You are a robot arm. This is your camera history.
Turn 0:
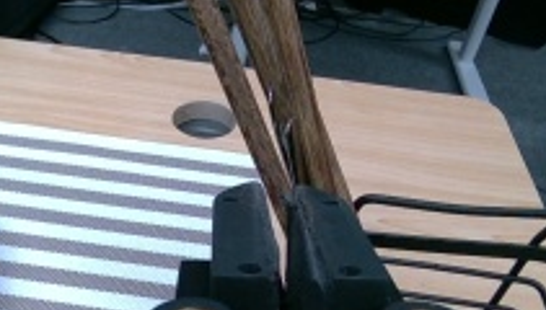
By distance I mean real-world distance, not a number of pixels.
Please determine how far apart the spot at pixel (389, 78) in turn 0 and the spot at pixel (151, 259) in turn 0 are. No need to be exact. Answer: 157 centimeters
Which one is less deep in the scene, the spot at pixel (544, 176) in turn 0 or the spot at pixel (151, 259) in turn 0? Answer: the spot at pixel (151, 259) in turn 0
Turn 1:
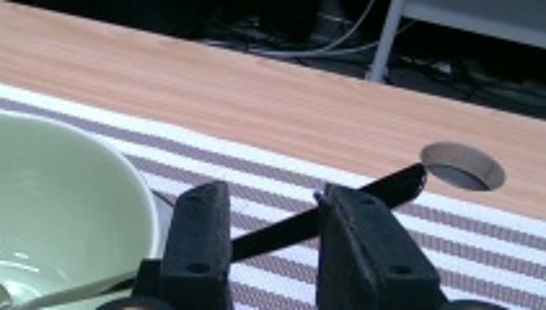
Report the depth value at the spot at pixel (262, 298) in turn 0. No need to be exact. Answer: 8 centimeters
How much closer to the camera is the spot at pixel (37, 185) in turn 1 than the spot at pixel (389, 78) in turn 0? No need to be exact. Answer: 161 centimeters
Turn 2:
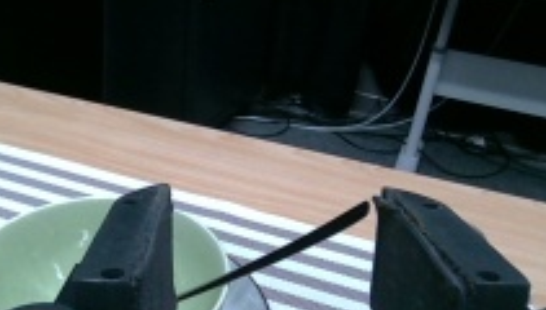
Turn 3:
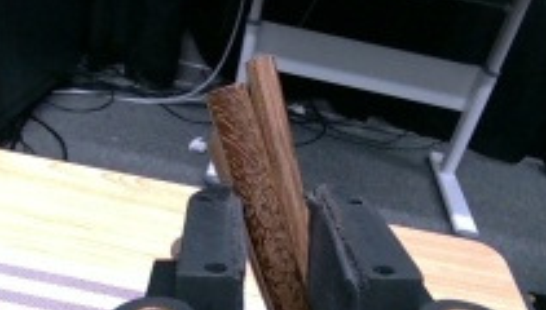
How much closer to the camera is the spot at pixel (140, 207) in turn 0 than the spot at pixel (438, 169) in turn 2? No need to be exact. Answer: 154 centimeters
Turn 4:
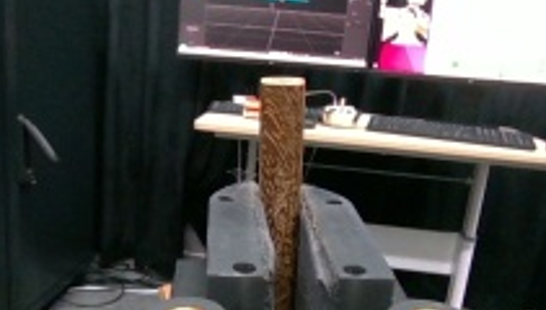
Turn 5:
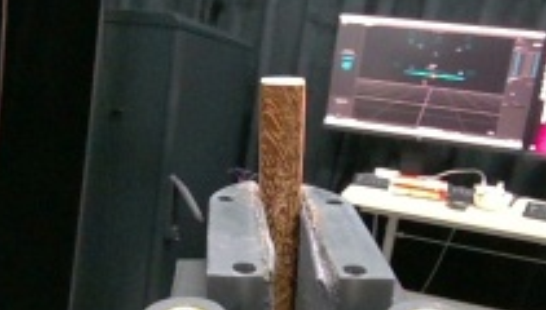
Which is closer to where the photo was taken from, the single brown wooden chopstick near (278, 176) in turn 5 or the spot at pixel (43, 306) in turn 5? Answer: the single brown wooden chopstick near (278, 176) in turn 5
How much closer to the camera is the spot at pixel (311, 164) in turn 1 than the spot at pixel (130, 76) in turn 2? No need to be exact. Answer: 126 centimeters
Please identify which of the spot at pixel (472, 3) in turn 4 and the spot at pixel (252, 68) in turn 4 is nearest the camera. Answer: the spot at pixel (472, 3) in turn 4
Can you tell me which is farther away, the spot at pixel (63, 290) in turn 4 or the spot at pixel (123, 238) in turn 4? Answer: the spot at pixel (123, 238) in turn 4
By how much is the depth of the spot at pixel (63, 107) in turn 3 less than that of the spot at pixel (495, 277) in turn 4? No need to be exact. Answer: 29 centimeters
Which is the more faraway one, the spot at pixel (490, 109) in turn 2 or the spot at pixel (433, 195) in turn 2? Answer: the spot at pixel (490, 109) in turn 2
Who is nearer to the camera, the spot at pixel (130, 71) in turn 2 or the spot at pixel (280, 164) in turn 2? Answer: the spot at pixel (280, 164) in turn 2
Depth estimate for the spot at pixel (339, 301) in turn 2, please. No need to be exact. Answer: 36 centimeters
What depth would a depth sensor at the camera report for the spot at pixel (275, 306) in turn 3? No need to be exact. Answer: 10 centimeters
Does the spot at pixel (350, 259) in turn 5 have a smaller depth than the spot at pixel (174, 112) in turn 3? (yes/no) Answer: yes
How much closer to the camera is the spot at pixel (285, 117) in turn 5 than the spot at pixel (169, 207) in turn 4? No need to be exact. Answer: 205 centimeters
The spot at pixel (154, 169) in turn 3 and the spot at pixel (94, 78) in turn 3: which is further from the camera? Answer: the spot at pixel (94, 78) in turn 3
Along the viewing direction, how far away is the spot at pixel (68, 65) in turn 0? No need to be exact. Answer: 48 centimeters
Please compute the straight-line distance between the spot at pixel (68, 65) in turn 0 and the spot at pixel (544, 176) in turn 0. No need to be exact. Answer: 138 centimeters
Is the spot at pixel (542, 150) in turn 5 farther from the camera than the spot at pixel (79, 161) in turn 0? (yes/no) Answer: yes
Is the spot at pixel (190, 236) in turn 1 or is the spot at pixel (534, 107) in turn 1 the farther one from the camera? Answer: the spot at pixel (534, 107) in turn 1
